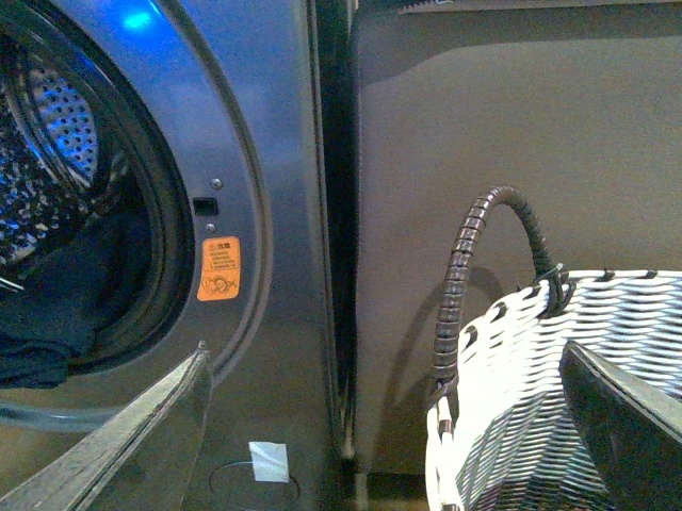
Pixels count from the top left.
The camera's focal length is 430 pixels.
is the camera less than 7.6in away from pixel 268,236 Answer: no
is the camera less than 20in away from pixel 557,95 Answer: yes
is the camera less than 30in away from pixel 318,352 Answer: yes
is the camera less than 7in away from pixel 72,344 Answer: no
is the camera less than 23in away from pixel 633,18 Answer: yes
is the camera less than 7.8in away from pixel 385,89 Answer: no
